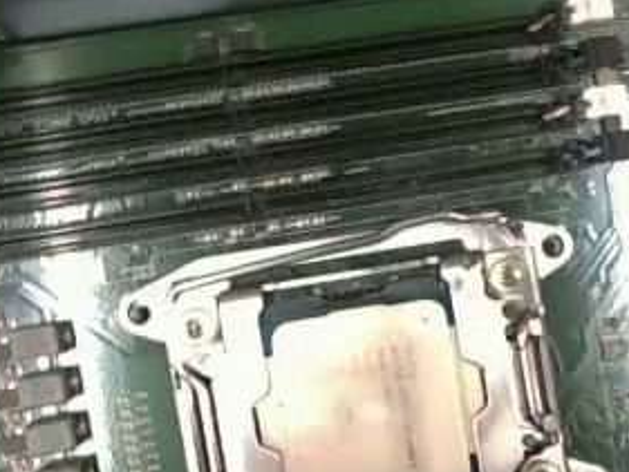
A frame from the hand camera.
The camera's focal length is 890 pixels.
How far is the metal-framed socket located at (x=513, y=262) from where the picture was taken, in cm? Round it. Write numbers in words.
=> twenty centimetres
How far is point (x=395, y=155) from where the picture was taken, in cm? Round it. Write numbers in words.
=> twenty centimetres
How far is point (x=475, y=372) from where the picture was taken, in cm? Round it. Write numbers in words.
=> twenty centimetres
How far is point (x=321, y=253) from where the picture was taken, in cm? Round it. Write numbers in words.
=> twenty centimetres
How far is point (x=435, y=21) from where the picture was taken, in cm? Round it. Write numbers in words.
=> twenty centimetres
How far is point (x=63, y=12) from where the picture was taken, in cm? Round it. Write numbers in words.
=> twenty centimetres
Camera-to-point (x=86, y=209) range, in cm? Round it. Write numbers in words.
=> twenty centimetres
